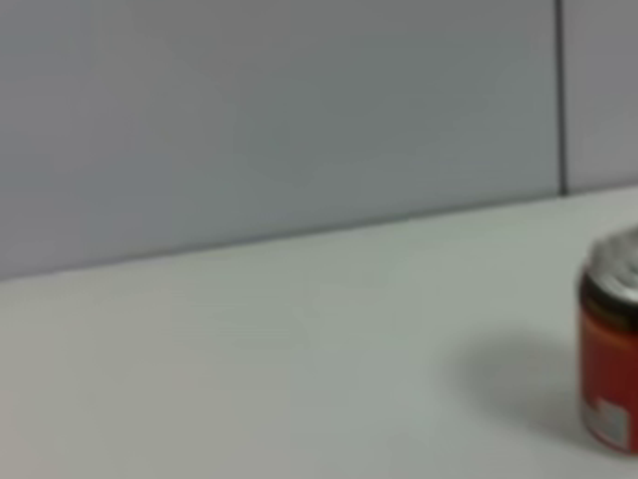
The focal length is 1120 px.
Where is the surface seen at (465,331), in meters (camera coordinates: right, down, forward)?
(0.083, 0.053, 0.630)

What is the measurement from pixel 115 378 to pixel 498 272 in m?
0.23

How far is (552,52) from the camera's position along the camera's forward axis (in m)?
0.64

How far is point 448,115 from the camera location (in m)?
0.67

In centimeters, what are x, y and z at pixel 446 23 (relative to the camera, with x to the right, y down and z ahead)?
(7.2, -12.2, 62.8)

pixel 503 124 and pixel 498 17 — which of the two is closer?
pixel 498 17

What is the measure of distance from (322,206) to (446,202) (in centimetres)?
7.9

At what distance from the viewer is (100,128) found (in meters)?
0.67

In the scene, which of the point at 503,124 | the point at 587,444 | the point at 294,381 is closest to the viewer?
the point at 587,444

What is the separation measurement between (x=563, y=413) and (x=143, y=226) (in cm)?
29.3

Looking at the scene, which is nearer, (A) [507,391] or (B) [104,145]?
(A) [507,391]

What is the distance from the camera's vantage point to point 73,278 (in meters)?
0.72

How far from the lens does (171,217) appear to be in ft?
2.34

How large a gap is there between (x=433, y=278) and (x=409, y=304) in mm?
25

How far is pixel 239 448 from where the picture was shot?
59.3 cm

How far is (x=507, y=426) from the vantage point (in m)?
0.57

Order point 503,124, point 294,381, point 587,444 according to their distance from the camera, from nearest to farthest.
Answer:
point 587,444 → point 294,381 → point 503,124

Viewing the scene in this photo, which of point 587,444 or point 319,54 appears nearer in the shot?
point 587,444

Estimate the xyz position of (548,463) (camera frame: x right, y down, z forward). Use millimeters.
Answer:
(115, 112, 554)

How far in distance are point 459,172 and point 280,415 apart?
19.7 centimetres

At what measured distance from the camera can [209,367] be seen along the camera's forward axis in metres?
0.64

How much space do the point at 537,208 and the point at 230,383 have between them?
8.78 inches

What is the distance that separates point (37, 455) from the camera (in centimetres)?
61.3
